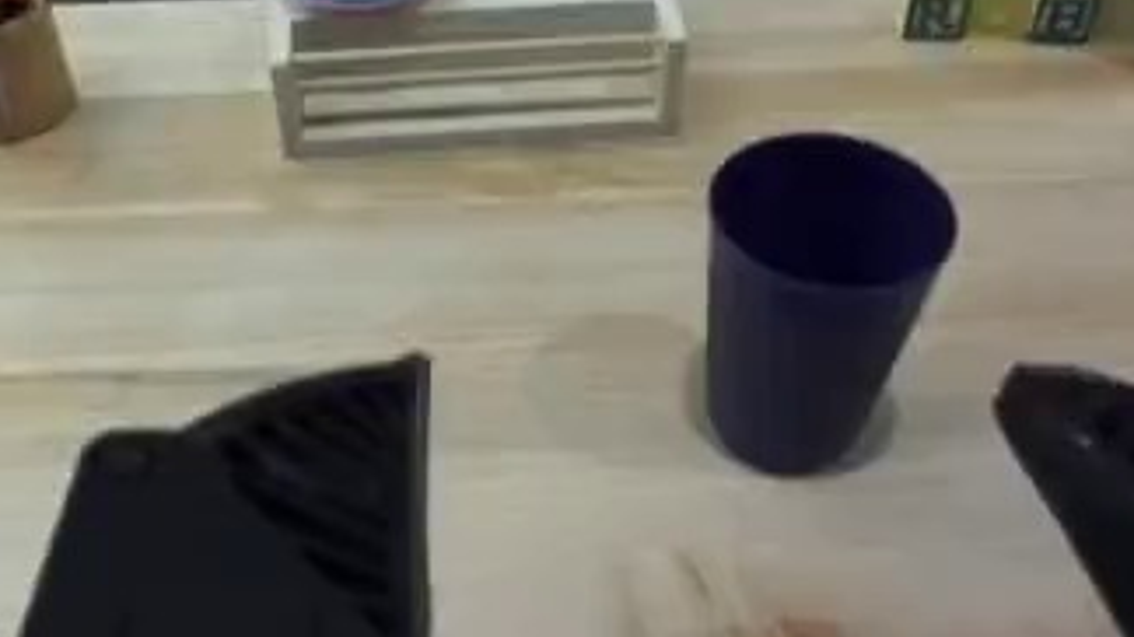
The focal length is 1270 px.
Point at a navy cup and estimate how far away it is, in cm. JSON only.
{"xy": [827, 299], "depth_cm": 37.2}
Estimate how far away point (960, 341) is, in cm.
49.4
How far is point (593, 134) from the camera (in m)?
0.592
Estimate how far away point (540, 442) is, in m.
0.467
